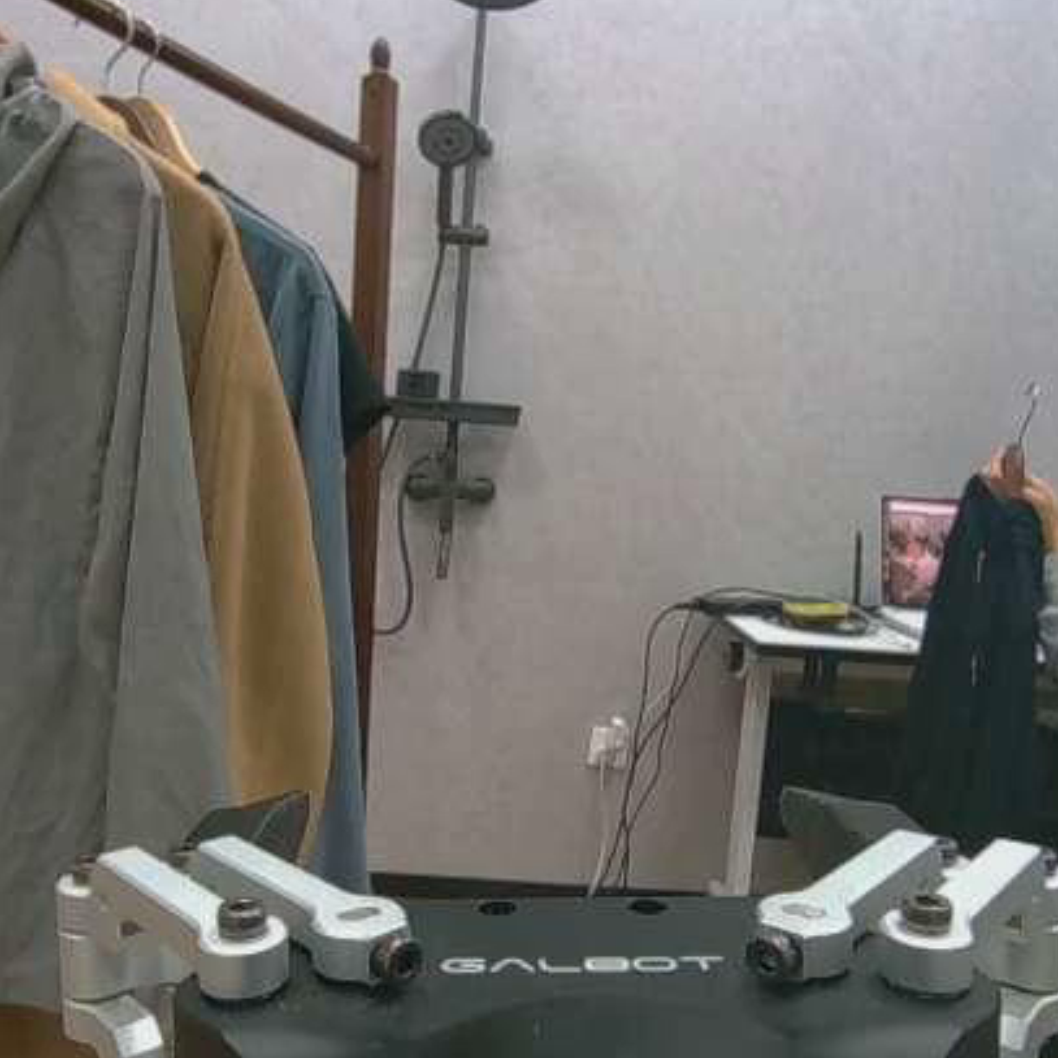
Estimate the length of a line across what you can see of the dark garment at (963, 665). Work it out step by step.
Actual size ≈ 17.3 cm
Opposite edges: (916, 665), (1033, 665)
Size in pixels = 1033 - 916 = 117 px
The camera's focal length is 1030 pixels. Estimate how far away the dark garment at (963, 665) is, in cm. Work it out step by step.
Depth = focal length · actual size / size in pixels = 1030 · 17.3 / 117 = 152.3 cm
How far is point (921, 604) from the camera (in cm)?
204.4
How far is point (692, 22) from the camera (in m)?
2.111
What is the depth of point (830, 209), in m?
2.157
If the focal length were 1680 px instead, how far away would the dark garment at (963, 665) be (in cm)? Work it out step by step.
Depth = focal length · actual size / size in pixels = 1680 · 17.3 / 117 = 248.4 cm
